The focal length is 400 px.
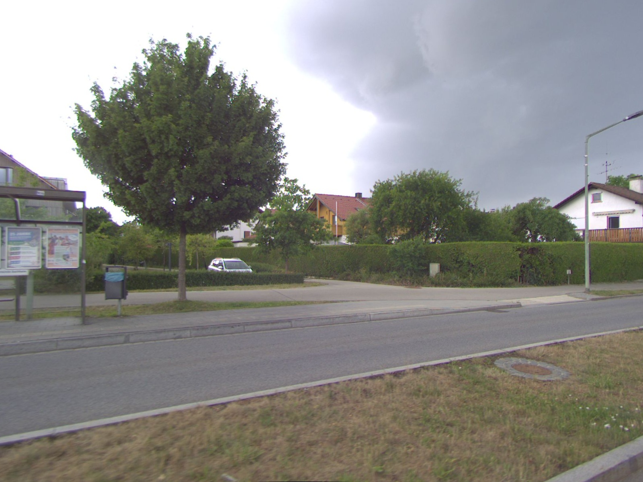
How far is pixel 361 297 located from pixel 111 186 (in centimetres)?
762

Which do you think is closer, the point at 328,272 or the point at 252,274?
the point at 252,274

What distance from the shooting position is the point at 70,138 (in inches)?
362

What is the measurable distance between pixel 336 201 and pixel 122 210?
3253 cm

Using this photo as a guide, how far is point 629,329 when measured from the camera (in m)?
7.44

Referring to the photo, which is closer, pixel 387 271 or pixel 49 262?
pixel 49 262

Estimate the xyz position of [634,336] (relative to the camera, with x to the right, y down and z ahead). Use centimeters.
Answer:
(533, 157, 696)

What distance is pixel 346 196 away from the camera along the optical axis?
44148mm

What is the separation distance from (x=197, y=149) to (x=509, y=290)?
12795mm

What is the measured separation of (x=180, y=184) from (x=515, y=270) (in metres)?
15.9

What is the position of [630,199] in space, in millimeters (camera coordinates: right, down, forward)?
(28648, -3724, 37997)

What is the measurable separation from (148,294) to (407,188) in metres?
15.1

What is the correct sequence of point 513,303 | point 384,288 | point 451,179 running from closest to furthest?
point 513,303, point 384,288, point 451,179

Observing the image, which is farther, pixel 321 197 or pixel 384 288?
pixel 321 197

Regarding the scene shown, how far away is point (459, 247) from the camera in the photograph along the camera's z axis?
19.9m

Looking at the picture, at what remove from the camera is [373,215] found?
987 inches

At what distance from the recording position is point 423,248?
2110 centimetres

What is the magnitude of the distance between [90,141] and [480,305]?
11.0 metres

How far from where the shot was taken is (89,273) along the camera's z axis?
13.5 metres

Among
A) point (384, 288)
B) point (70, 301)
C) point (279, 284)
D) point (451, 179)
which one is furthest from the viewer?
point (451, 179)

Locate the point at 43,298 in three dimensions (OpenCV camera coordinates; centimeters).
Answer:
(-828, 165, 1142)

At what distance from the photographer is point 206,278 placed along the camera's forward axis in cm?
1742

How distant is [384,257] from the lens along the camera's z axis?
75.7 ft
